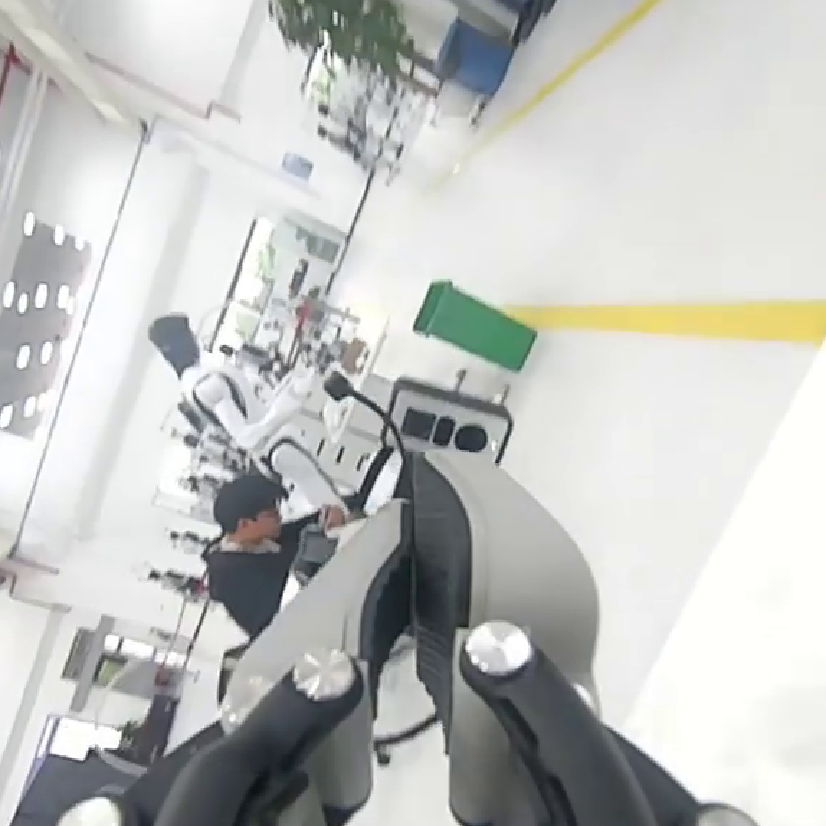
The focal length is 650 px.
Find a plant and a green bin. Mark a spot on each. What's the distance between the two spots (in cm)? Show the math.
Plant: at (318, 13), depth ≈ 491.6 cm
Green bin: at (452, 314), depth ≈ 263.9 cm
Offset in the image plane ≈ 308.2 cm
Depth offset = 491.6 − 263.9 = 227.7 cm
Total distance = √(offset in the image plane² + depth offset²) = √(308.2² + 227.7²) = 383.2 cm
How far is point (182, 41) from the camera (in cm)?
632.5
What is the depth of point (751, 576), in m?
0.462
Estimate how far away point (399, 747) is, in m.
2.607
